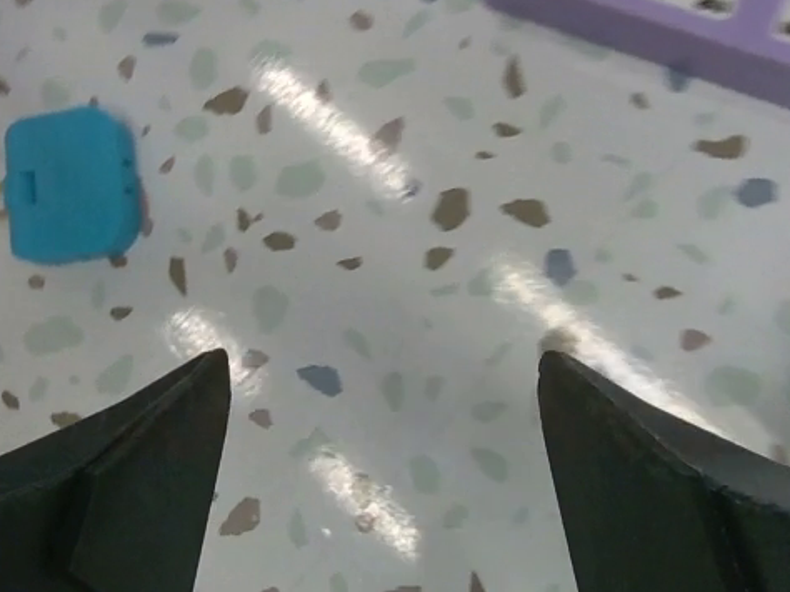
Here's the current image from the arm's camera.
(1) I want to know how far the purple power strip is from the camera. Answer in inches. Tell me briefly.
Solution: I'd estimate 9.1 inches.
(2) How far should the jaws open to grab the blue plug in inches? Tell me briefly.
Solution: Best guess: 2.3 inches.
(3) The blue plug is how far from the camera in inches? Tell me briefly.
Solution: The camera is 10.9 inches from the blue plug.
